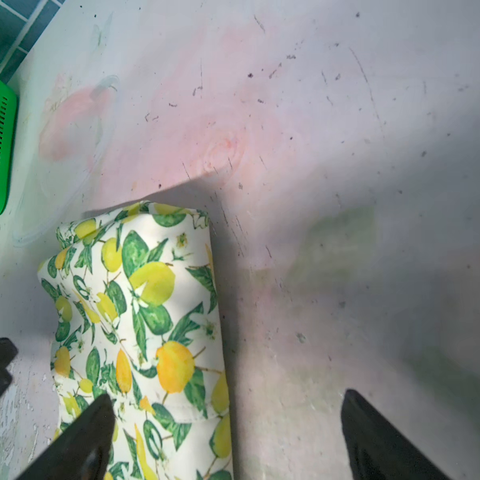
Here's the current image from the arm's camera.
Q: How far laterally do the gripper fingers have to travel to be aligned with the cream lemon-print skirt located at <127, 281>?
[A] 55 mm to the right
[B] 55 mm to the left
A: B
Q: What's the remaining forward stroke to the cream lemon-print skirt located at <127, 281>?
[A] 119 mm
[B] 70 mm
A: B
